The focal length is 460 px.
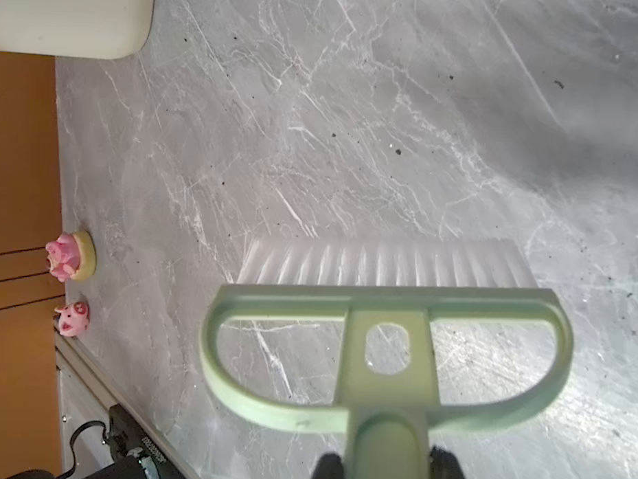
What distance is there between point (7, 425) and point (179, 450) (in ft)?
1.322

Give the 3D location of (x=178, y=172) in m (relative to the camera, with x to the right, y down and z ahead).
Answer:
(-0.116, -0.055, 0.418)

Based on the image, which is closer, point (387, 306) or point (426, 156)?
point (387, 306)

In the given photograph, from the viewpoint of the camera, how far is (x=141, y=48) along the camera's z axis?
0.438 m

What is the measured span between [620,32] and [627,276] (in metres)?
0.088

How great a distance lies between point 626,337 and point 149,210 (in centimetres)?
41.5

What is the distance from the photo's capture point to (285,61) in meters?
0.297

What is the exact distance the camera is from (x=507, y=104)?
0.194 metres

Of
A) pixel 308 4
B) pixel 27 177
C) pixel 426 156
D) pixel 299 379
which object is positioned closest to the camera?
pixel 426 156

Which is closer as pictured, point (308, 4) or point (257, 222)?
point (308, 4)

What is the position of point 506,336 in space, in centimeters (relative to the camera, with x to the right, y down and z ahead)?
(9.0, 4.3, 21.1)

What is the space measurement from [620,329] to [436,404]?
0.411 feet

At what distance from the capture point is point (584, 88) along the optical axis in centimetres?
16.9

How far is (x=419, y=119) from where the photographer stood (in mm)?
229

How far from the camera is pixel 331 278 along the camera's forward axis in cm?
13.0

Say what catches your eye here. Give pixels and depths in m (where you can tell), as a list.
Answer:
- brush (386, 312): 0.117 m
- bristles (386, 262)

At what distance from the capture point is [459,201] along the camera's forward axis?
219 mm

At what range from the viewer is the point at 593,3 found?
16.2cm
